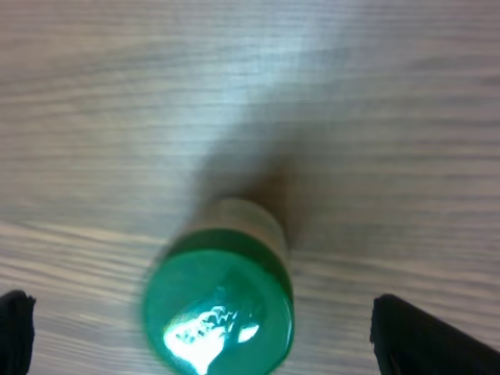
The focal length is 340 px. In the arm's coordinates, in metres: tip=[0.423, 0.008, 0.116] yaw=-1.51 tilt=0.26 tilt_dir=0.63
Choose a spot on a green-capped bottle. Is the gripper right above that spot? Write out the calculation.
Green-capped bottle: pixel (217, 306)
Spot straight below the gripper: (221, 268)
Gap right in the picture: about -0.002 m
Gap up in the picture: about -0.013 m
Picture right, in the arm's axes = (cos(yaw), sin(yaw)) = (cos(-1.51), sin(-1.51)) = (0.061, -0.998)
Picture up, in the arm's axes = (-sin(yaw), cos(yaw)) = (0.998, 0.061)
Move = gap right * picture right + gap up * picture up = -0.002 * (0.061, -0.998) + (-0.013) * (0.998, 0.061) = (-0.013, 0.001) m
Goal = tip + move = (0.423, 0.008) + (-0.013, 0.001) = (0.410, 0.009) m
Length of the move = sqrt((-0.013)^2 + 0.001^2) = 0.013 m
Lined up (within 0.02 m)? 0.013 < 0.02, so yes
